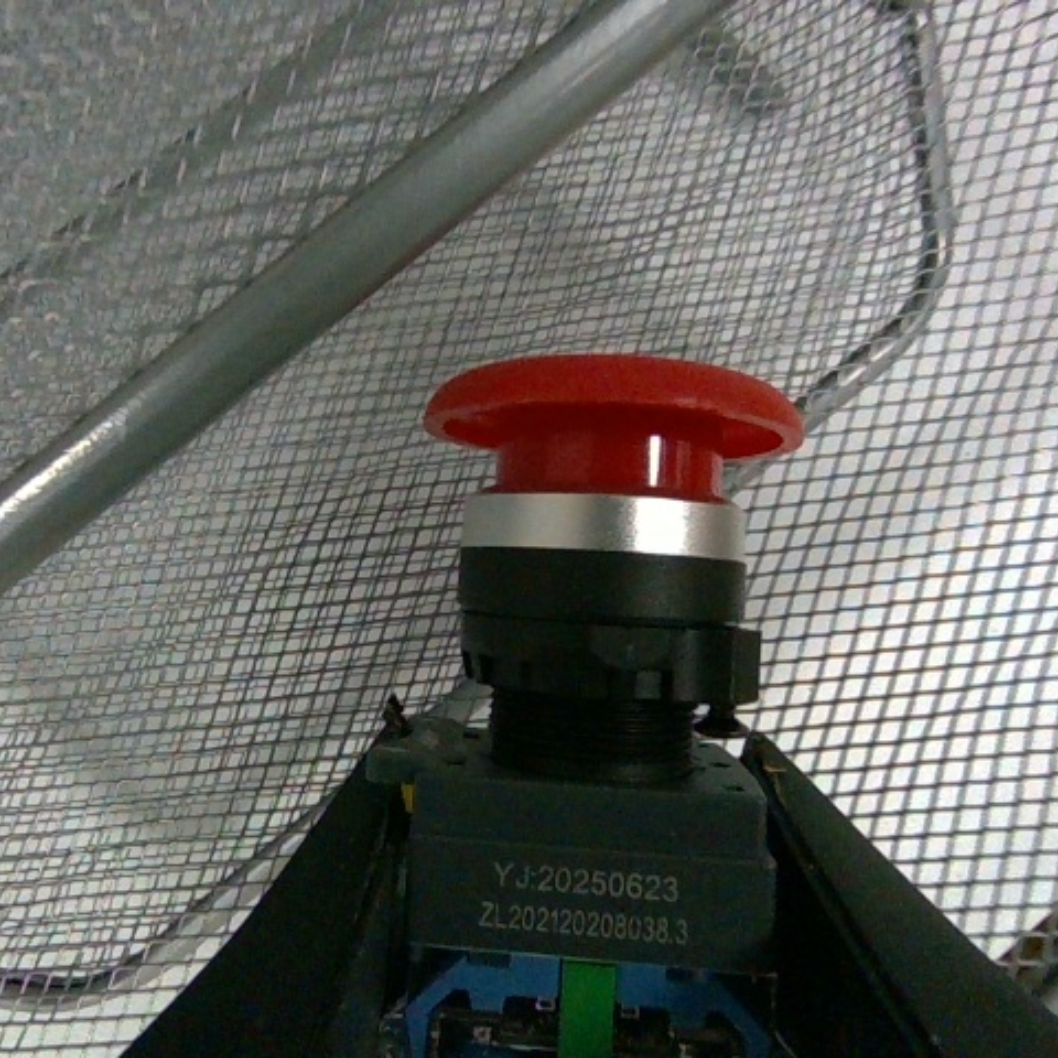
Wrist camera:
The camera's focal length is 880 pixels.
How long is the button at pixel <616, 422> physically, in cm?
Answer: About 3.5 centimetres.
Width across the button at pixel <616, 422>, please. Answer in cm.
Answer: About 1.2 centimetres.
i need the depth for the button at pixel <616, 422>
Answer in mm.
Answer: About 78 millimetres.
